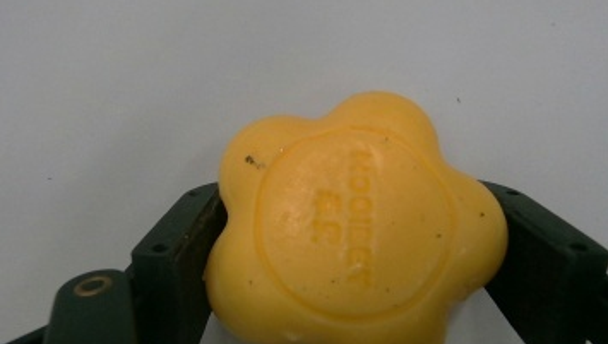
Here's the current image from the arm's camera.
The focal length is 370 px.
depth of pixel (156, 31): 0.132 meters
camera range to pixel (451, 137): 0.116 meters
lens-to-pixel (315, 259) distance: 0.071 meters
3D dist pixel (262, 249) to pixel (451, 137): 0.074 meters
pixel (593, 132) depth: 0.115 meters
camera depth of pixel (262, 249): 0.072 meters
